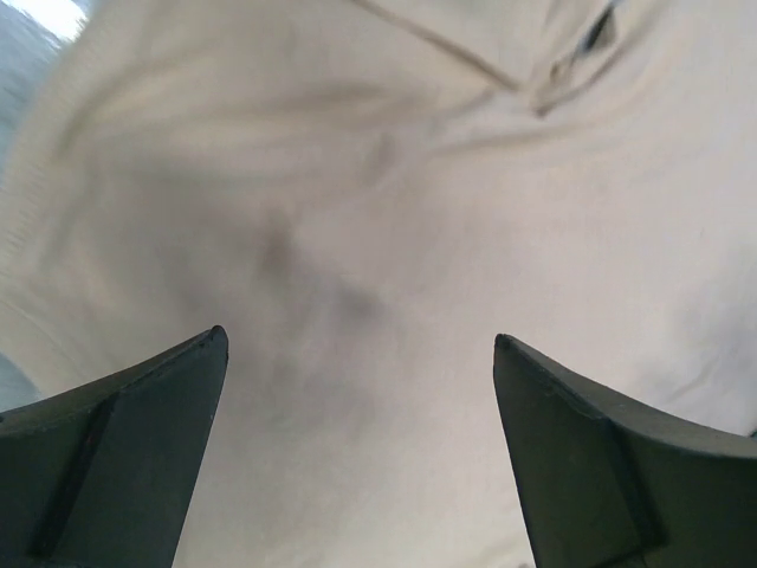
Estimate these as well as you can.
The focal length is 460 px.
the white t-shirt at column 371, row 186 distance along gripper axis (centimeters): 9.2
